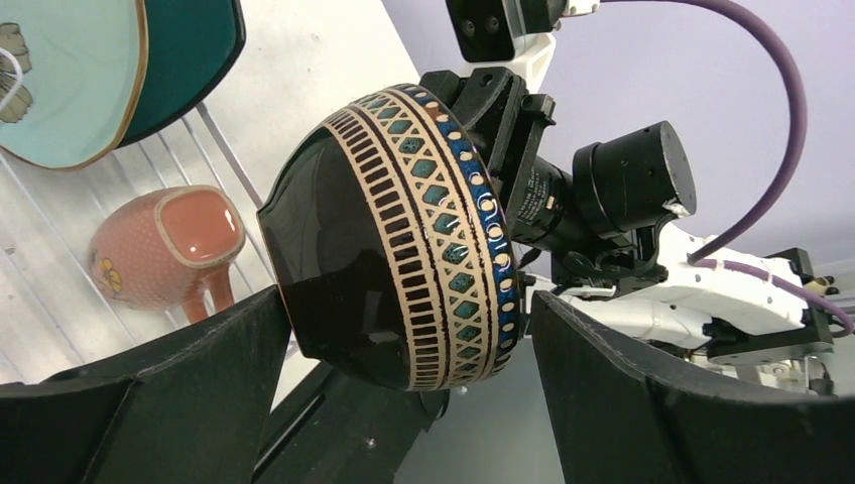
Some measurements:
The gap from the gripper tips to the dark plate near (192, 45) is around 8.8 in.
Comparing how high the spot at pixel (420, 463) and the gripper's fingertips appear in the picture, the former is lower.
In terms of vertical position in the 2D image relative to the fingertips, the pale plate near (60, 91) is further up.
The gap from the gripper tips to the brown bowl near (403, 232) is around 1.7 in.
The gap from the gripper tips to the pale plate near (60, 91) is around 10.7 in.
